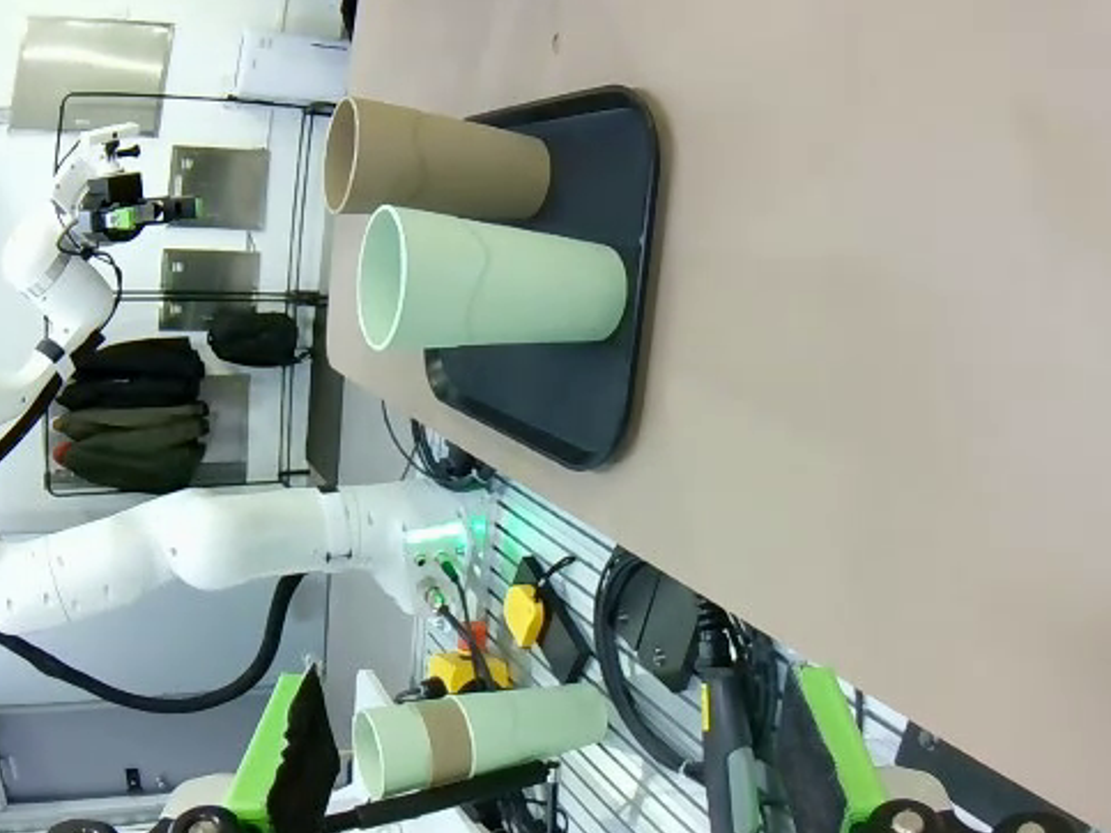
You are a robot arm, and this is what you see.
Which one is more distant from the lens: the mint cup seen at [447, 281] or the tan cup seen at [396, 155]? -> I think the tan cup.
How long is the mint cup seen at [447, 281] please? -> I make the mint cup seen at [447, 281] about 17.4 cm.
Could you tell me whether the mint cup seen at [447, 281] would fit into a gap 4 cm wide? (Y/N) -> N
